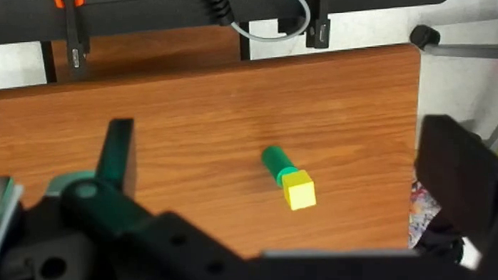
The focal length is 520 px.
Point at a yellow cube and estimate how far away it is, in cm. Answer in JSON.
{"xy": [297, 184], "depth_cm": 60.3}
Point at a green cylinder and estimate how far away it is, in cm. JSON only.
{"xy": [275, 159], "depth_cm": 65.4}
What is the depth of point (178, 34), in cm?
74.2
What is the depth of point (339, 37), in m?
1.498
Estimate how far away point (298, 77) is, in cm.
65.2
